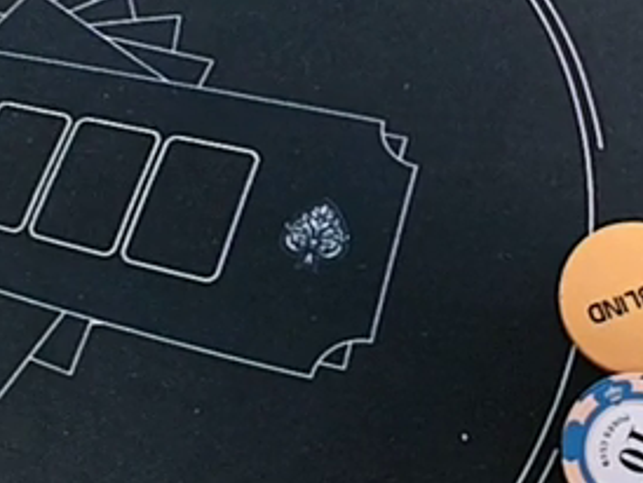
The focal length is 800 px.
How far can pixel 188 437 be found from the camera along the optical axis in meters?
0.220

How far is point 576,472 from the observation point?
0.190 metres

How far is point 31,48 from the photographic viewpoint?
11.22 inches

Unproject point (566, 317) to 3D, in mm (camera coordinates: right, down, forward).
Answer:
(69, 22, 218)

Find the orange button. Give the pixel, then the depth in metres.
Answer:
[639, 294], 0.218 metres

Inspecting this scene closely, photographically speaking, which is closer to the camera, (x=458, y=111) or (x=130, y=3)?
(x=458, y=111)

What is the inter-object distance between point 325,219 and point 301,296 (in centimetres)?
2.6

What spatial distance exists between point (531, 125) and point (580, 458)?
4.34 inches

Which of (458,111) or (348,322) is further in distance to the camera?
(458,111)

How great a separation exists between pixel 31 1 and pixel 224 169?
0.119 m

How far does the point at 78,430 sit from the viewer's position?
224 millimetres

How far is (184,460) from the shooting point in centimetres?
21.7

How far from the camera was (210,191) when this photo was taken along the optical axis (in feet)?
0.824

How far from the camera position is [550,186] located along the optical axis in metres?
0.239

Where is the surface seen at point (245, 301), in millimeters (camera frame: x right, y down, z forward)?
(-23, 18, 235)

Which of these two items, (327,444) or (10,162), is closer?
(327,444)

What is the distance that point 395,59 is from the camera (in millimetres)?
265

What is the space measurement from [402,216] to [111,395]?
0.102m
